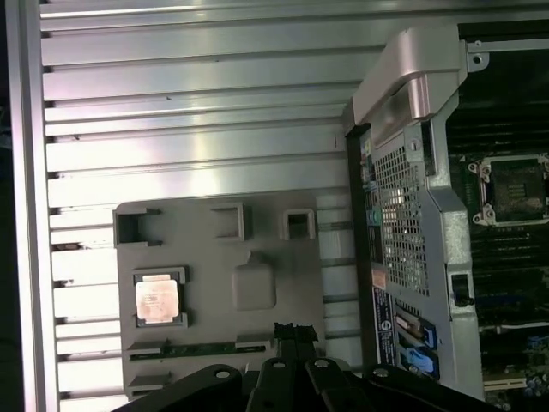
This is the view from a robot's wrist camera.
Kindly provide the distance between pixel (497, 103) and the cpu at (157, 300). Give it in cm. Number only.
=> 41.2
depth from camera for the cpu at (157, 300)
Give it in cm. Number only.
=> 34.7
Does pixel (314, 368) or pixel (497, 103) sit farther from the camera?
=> pixel (497, 103)
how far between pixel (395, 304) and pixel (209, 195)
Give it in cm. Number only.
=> 21.8
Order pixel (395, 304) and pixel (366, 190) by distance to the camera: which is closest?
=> pixel (395, 304)
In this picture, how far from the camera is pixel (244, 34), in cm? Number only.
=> 38.2
